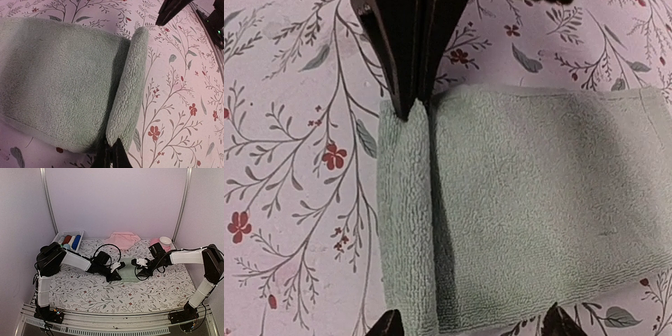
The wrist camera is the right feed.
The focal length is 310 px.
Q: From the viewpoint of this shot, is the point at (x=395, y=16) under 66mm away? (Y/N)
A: N
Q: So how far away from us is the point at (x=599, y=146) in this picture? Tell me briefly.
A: It's 176mm away.
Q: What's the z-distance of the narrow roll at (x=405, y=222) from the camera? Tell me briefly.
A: That's 137mm.
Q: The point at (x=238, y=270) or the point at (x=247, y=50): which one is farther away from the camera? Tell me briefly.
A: The point at (x=247, y=50) is further away.
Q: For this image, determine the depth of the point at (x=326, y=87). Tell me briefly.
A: Approximately 181mm.
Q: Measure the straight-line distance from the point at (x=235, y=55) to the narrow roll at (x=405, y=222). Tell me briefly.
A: That's roughly 181mm.
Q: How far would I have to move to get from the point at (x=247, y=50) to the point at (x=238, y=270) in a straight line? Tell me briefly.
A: roughly 151mm
